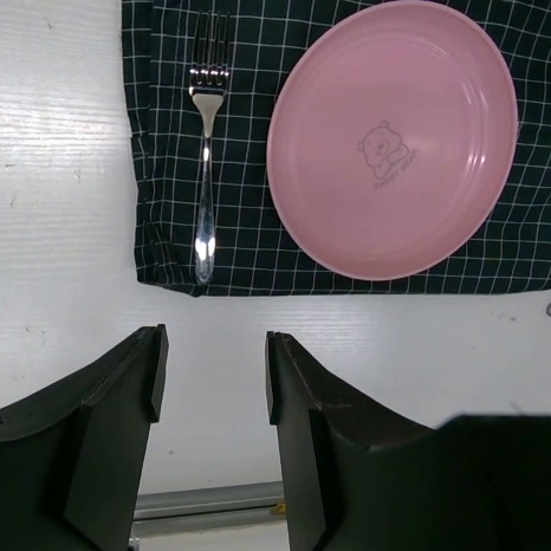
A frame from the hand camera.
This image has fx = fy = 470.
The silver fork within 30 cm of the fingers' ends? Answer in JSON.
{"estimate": true}
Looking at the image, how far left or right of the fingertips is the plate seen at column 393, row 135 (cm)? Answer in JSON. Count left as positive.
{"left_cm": -12.9}
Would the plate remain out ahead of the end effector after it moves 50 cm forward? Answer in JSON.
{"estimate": false}
